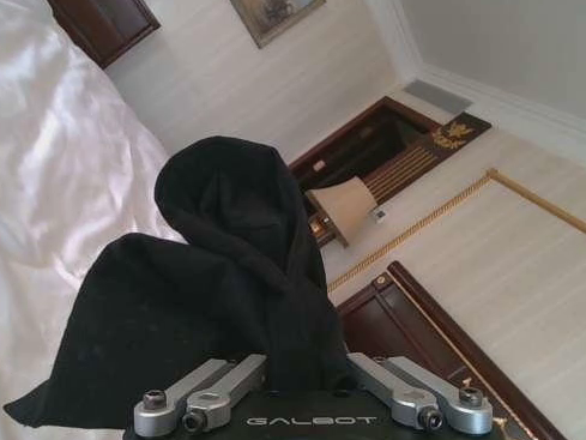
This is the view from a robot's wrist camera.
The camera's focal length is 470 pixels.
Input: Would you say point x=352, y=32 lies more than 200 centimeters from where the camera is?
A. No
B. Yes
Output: B.
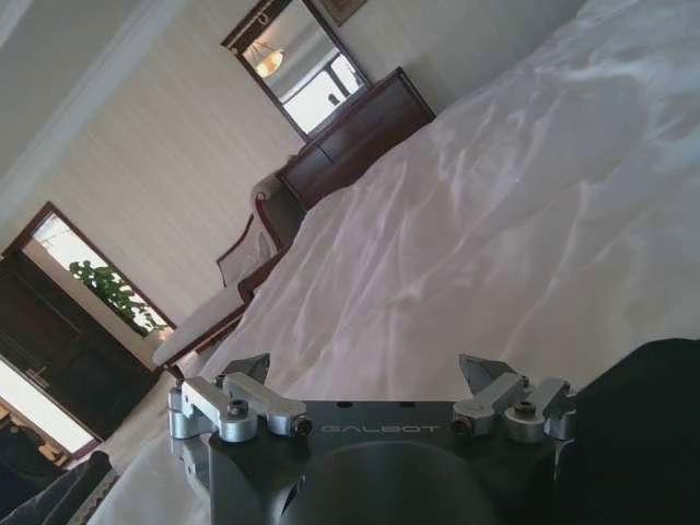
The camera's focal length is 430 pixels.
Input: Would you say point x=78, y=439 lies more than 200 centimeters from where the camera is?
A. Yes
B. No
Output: A.
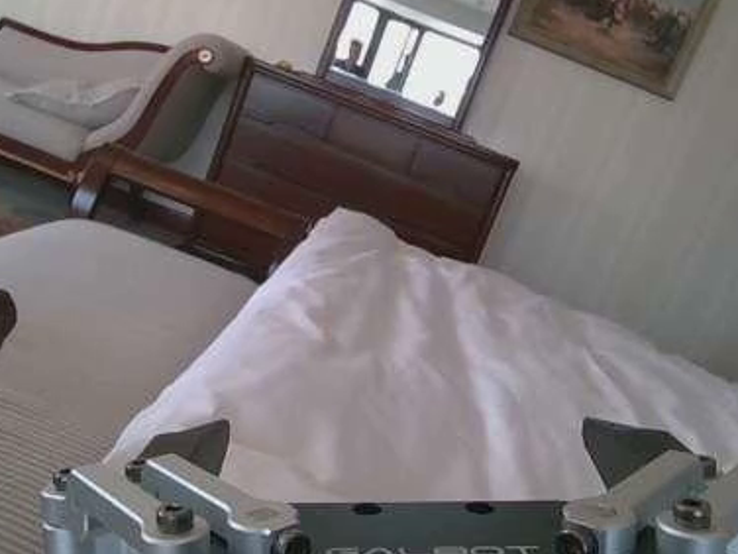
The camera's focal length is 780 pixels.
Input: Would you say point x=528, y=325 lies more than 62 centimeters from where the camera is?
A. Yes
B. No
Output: A.
